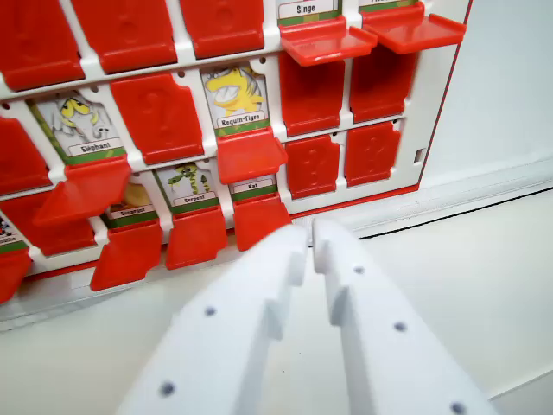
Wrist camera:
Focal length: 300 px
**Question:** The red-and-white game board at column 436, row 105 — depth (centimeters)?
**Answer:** That's 14.7 centimeters.

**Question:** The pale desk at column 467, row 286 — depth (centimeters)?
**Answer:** That's 19.8 centimeters.

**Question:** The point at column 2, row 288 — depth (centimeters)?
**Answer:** That's 13.4 centimeters.

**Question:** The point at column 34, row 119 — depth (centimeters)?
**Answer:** That's 11.2 centimeters.

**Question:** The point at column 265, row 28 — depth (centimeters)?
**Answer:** That's 10.8 centimeters.

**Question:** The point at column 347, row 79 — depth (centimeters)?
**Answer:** That's 12.9 centimeters.

